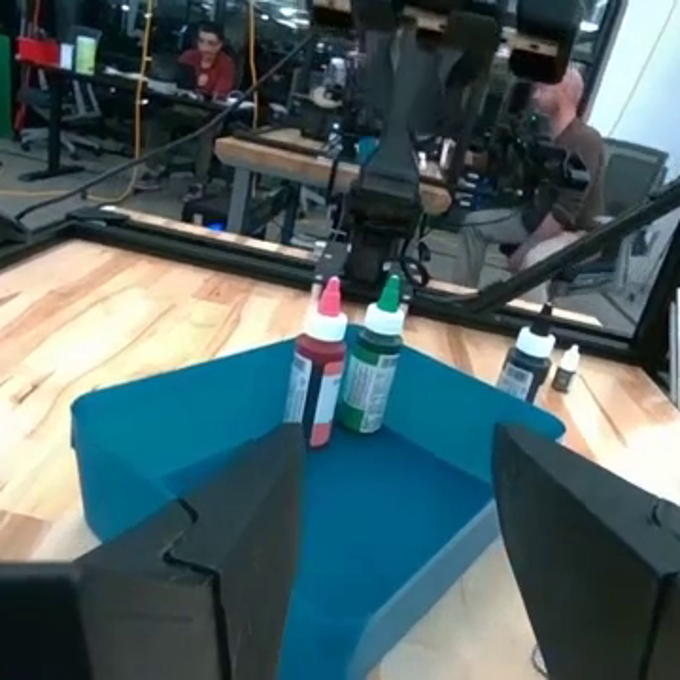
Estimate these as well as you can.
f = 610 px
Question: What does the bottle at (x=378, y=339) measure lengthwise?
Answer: 121 millimeters

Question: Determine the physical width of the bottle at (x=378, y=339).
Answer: 33 millimeters

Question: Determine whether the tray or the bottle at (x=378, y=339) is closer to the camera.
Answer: The tray

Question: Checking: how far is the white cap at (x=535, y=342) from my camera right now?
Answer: 472 millimeters

